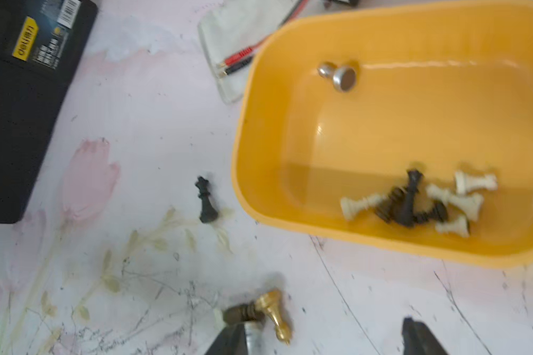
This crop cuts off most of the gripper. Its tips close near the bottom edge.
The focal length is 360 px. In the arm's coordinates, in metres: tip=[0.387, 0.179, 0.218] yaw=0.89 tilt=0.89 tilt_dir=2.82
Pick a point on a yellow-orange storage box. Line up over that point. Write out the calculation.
Yellow-orange storage box: pixel (250, 160)
Where the gripper would land: (425, 303)
Offset right in the picture ~ -0.130 m
Offset up in the picture ~ 0.106 m
Picture right, in the arm's axes = (cos(yaw), sin(yaw)) = (cos(0.89), sin(0.89)) = (0.629, 0.777)
Picture up, in the arm's axes = (-sin(yaw), cos(yaw)) = (-0.777, 0.629)
Move = offset right * picture right + offset up * picture up = -0.130 * (0.629, 0.777) + 0.106 * (-0.777, 0.629) = (-0.164, -0.034) m
New position = tip + move = (0.387, 0.179) + (-0.164, -0.034) = (0.223, 0.145) m
Length of the move = sqrt((-0.164)**2 + (-0.034)**2) = 0.167 m
Lined up to begin with (within 0.02 m)? 0.167 >= 0.02, so no
